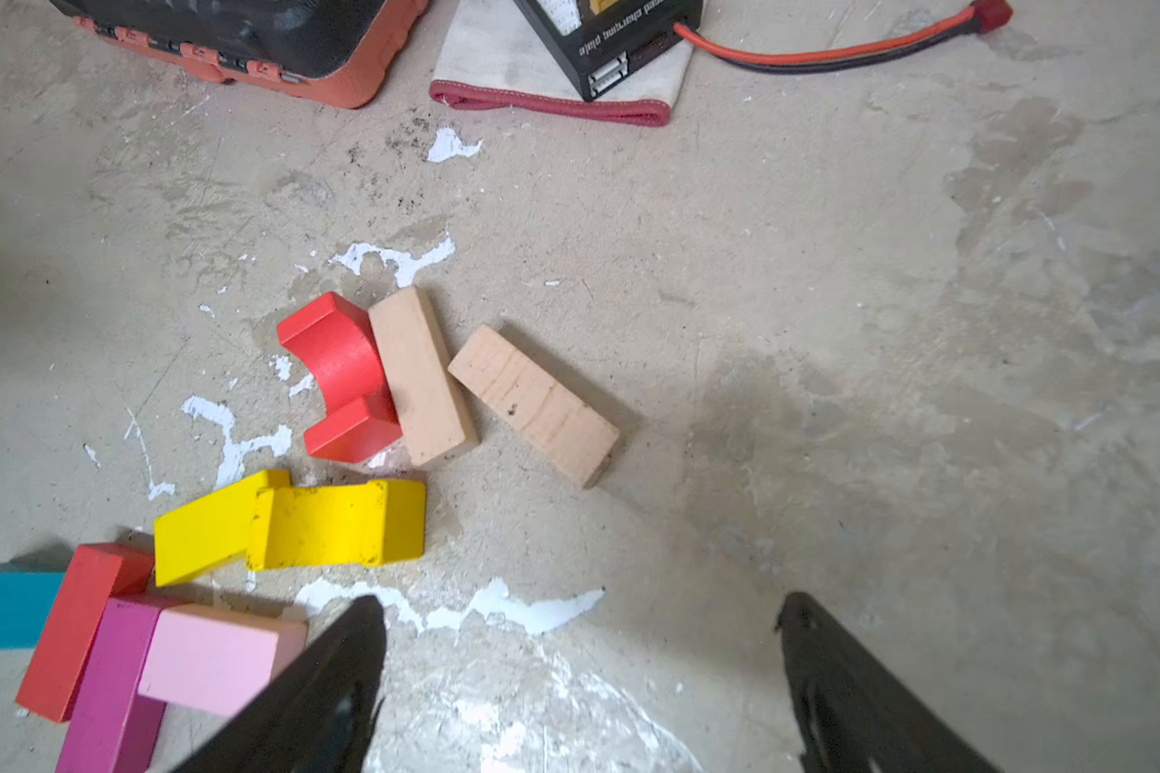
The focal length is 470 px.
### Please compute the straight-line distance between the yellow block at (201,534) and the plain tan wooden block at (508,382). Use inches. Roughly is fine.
6 inches

